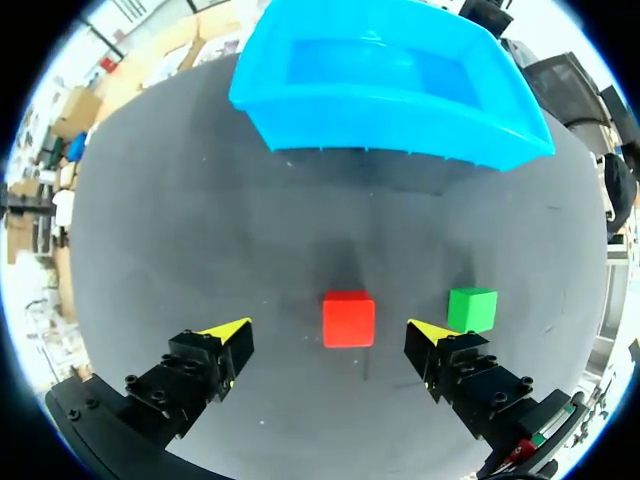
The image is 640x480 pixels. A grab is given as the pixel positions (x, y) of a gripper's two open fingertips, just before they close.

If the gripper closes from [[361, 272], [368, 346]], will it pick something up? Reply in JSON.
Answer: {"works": true}

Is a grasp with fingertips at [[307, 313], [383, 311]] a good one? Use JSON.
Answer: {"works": true}

